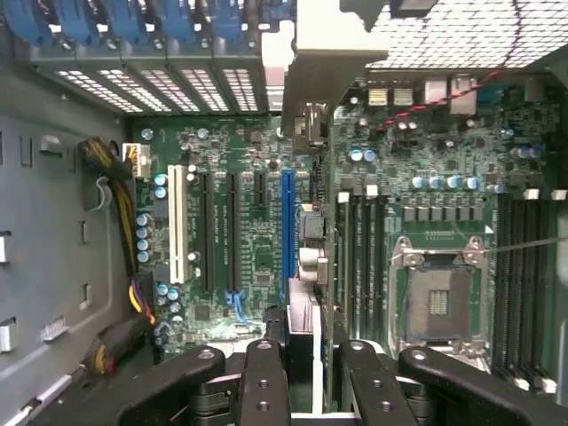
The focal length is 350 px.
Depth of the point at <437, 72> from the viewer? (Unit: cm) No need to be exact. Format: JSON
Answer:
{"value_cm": 23}
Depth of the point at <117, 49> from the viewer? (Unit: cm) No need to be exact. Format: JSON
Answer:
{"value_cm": 15}
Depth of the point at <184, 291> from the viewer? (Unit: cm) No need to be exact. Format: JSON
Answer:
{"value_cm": 27}
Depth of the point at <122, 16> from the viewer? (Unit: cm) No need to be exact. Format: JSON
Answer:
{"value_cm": 14}
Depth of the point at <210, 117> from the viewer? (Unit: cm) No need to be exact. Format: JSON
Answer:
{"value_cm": 26}
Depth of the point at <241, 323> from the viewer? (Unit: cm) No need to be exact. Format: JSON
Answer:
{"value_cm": 27}
